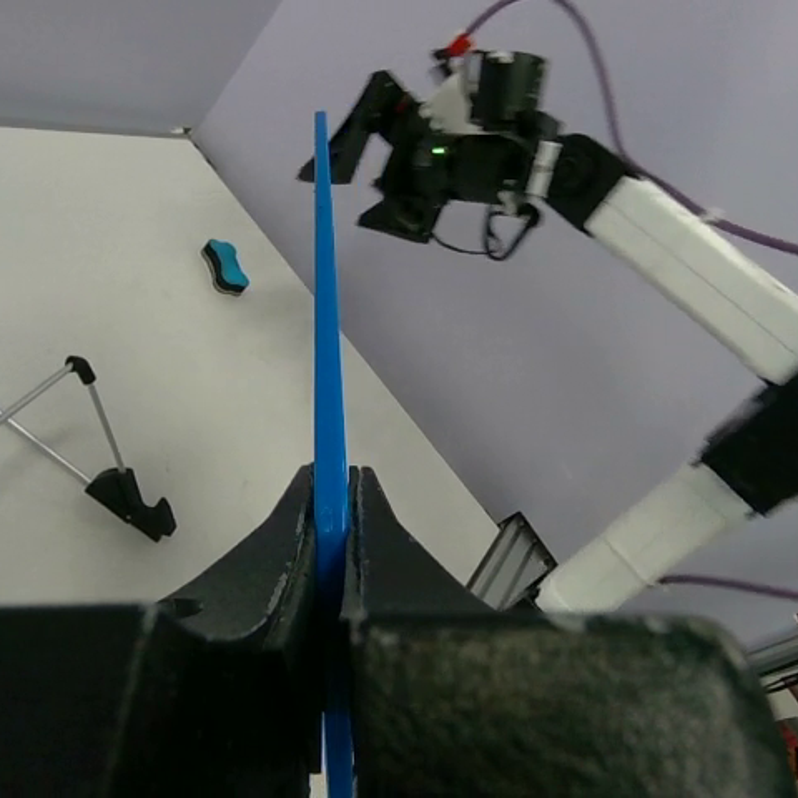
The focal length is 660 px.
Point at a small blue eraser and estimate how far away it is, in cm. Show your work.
Position in the image: (221, 256)
Opposite edges: (212, 240), (237, 295)
Apparent size = sqrt((237 - 212)^2 + (295 - 240)^2) = 60 px
Real size ≈ 7.4 cm
Depth = focal length * real size / apparent size = 660 * 7.4 / 60 = 81.4 cm
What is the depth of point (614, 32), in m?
0.70
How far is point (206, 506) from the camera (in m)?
0.58
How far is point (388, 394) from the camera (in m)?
0.89
